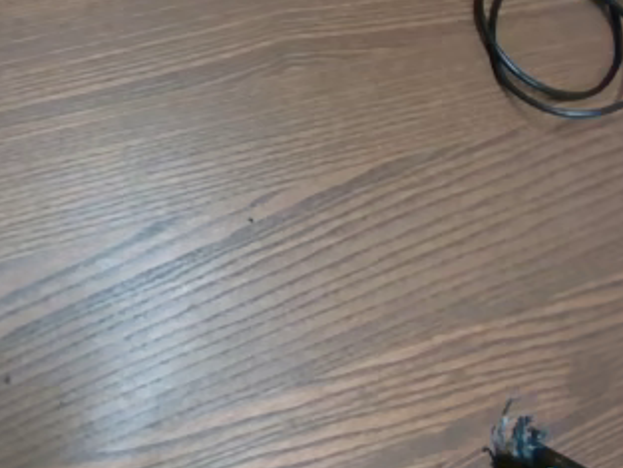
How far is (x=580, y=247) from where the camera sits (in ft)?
1.62

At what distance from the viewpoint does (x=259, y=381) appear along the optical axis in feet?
1.29

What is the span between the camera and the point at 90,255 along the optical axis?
0.37 m

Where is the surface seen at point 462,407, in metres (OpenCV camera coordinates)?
(0.093, 0.110, 0.433)

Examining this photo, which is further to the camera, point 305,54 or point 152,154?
point 305,54

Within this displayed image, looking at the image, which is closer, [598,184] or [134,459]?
[134,459]

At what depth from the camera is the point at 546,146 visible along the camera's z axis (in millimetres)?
507

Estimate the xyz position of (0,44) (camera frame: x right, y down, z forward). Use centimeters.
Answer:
(-19.8, -12.2, 38.6)

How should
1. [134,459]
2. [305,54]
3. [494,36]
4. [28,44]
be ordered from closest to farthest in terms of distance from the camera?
[134,459]
[28,44]
[305,54]
[494,36]

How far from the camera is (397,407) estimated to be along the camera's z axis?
41.8cm

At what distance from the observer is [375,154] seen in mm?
458

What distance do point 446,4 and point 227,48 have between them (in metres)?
0.18

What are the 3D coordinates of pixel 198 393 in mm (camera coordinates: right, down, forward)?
(-67, 94, 377)

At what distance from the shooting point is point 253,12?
45.3cm

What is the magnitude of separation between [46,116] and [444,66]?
0.29 m

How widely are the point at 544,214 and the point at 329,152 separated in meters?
0.16

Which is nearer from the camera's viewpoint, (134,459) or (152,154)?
(134,459)

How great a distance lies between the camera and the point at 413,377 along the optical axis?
0.43 meters

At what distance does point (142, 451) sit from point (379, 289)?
18.0cm

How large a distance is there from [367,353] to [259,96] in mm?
182

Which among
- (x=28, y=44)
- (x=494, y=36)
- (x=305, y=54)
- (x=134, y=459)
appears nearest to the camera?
(x=134, y=459)

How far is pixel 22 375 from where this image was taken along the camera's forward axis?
0.34 meters

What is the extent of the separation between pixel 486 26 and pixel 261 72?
0.18 m
